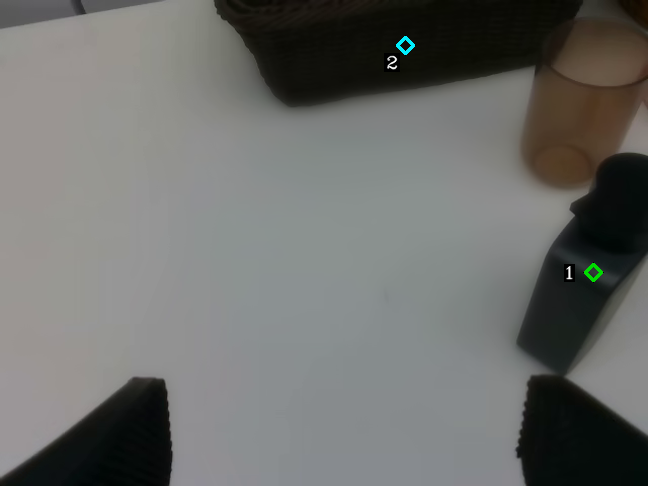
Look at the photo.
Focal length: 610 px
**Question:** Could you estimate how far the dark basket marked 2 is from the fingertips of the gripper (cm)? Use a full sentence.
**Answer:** The dark basket marked 2 lies roughly 38.6 cm from the fingertips.

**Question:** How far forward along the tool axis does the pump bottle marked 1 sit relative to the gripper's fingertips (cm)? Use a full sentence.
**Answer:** Only counting the approach direction, the pump bottle marked 1 is forward of the fingertip plane by 14.9 cm.

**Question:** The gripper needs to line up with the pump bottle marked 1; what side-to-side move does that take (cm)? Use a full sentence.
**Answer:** The left/right gap between the gripper fingers and the pump bottle marked 1 measures 11.6 cm to the right.

